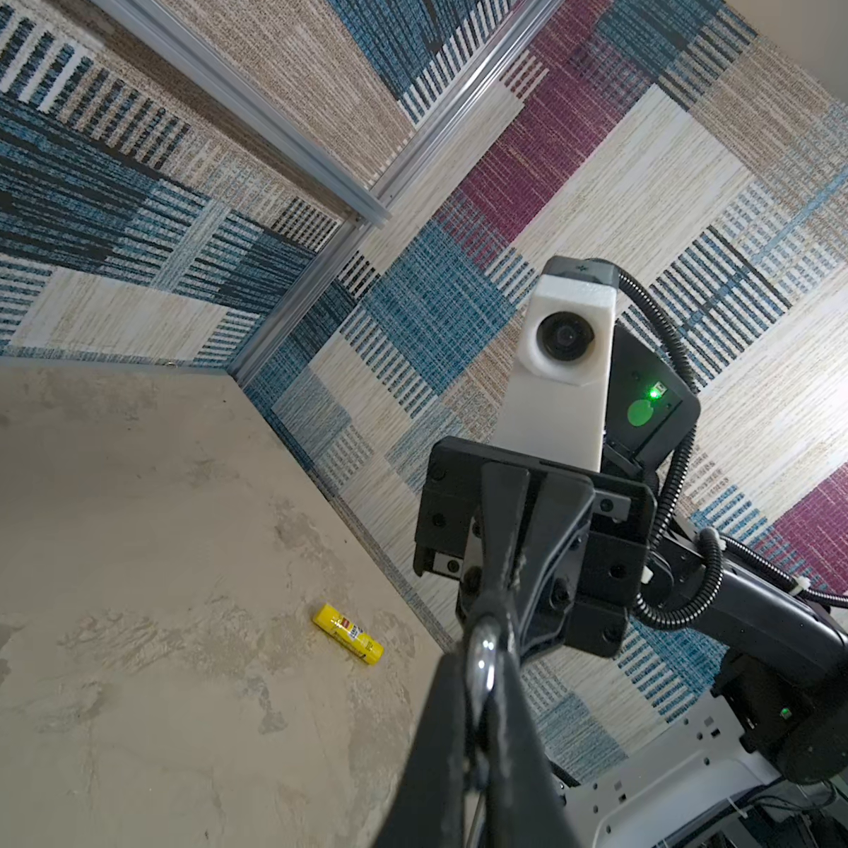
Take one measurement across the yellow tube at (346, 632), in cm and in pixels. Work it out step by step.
Physical span ~ 9.6 cm
Edges: (319, 612), (379, 658)
Apparent span = sqrt((379 - 319)**2 + (658 - 612)**2) = 76 px
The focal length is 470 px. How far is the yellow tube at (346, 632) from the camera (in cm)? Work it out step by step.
Depth = focal length * physical span / apparent span = 470 * 9.6 / 76 = 59.4 cm
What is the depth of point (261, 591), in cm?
57.2
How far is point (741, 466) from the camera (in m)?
0.706
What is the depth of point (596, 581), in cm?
20.7
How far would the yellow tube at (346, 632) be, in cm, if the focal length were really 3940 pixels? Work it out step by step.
Depth = focal length * physical span / apparent span = 3940 * 9.6 / 76 = 497.7 cm
